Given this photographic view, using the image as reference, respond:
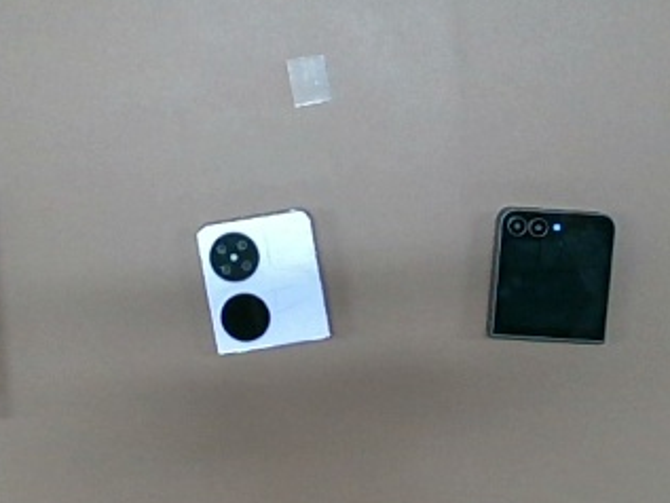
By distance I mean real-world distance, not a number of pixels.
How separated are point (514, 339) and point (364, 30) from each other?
0.22 m

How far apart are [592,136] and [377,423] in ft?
0.76

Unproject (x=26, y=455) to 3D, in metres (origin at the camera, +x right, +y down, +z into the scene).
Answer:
(-0.213, 0.141, 0.553)

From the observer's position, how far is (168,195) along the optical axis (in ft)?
1.74

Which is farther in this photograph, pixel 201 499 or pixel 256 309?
pixel 201 499

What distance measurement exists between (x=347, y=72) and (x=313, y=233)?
0.344ft

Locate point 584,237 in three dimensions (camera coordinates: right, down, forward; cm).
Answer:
(15.5, -0.9, 52.5)

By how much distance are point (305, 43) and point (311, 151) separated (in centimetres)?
6.8

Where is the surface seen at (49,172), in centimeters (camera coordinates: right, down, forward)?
(-18.8, -5.2, 52.6)

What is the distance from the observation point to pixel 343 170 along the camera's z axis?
20.84 inches

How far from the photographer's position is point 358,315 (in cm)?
54.3

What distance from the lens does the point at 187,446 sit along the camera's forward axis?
0.55m

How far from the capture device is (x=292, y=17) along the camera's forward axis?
1.686 feet

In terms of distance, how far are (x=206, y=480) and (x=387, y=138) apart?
261 mm

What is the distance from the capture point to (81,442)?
21.75 inches

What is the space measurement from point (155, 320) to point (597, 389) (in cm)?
29.4

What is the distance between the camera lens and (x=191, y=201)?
0.53m

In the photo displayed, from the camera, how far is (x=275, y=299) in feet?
1.72

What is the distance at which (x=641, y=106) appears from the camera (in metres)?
0.53
